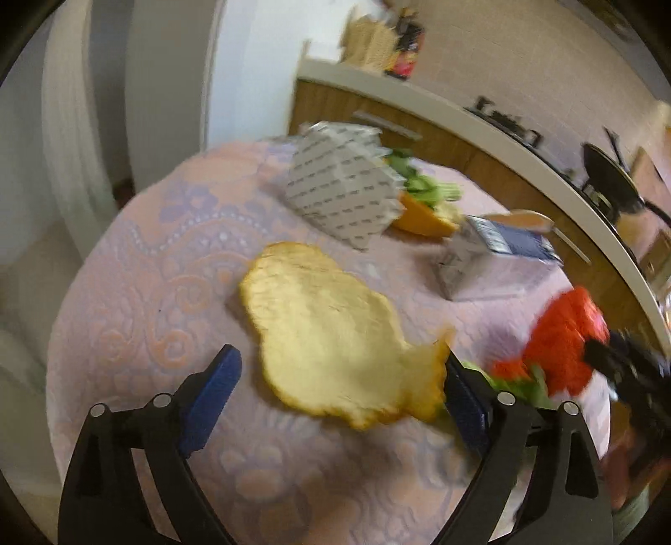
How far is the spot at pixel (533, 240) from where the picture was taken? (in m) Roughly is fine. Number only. 0.18
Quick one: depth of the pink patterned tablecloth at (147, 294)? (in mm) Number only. 121
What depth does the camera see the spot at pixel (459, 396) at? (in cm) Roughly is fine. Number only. 8
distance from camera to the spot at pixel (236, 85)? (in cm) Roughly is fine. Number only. 30
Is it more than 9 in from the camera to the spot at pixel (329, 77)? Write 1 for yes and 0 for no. 1
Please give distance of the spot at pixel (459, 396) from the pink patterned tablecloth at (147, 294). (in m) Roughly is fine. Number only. 0.17
